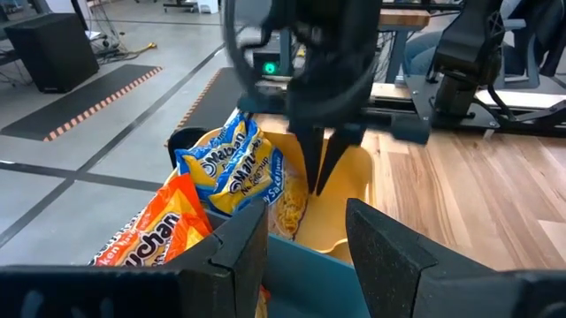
Tell the distance of the fingers tips to the yellow plastic bin seen at 354,180.
Options: 16.9 cm | 26.3 cm | 40.8 cm
26.3 cm

